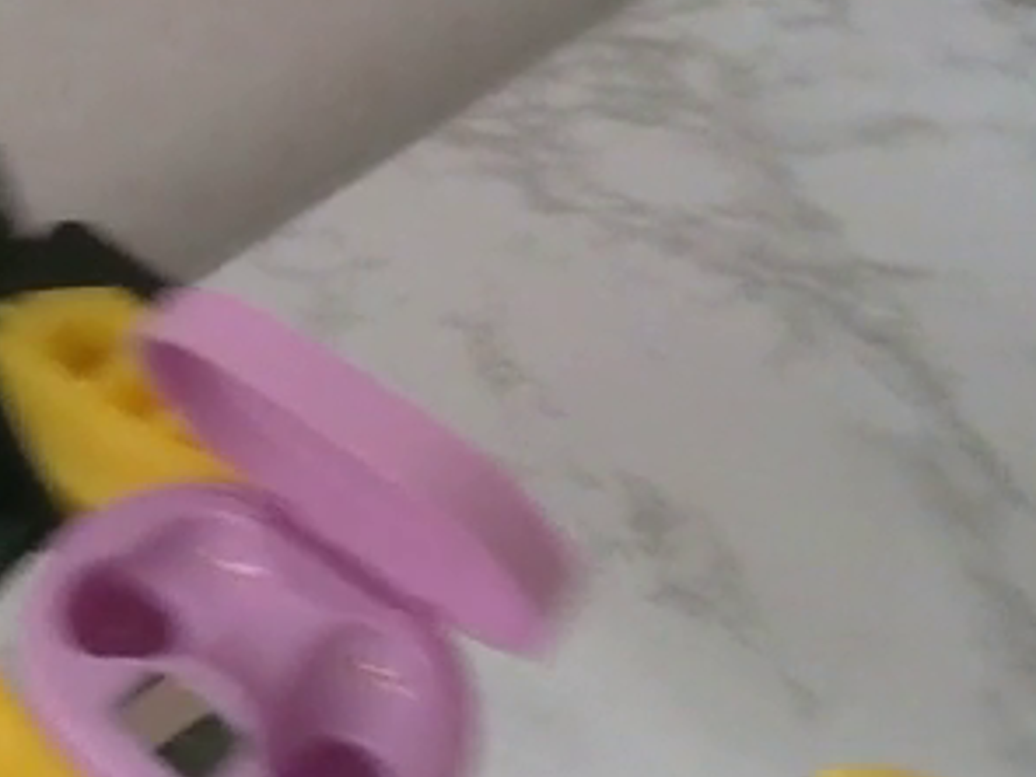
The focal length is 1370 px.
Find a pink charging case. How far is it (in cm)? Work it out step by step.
Pixel: (243, 663)
Endpoints: (87, 519), (475, 728)
Size in pixels = sqrt((475 - 87)^2 + (728 - 519)^2) = 441 px
Real size ≈ 5.3 cm
Depth = focal length * real size / size in pixels = 1370 * 5.3 / 441 = 16.5 cm
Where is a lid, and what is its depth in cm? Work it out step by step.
Pixel: (358, 463)
Endpoints: (150, 322), (555, 611)
Size in pixels = sqrt((555 - 150)^2 + (611 - 322)^2) = 498 px
Real size ≈ 5.5 cm
Depth = focal length * real size / size in pixels = 1370 * 5.5 / 498 = 15.1 cm
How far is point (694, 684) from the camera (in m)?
0.487
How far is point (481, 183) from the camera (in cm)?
74.8
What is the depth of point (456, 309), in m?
0.679
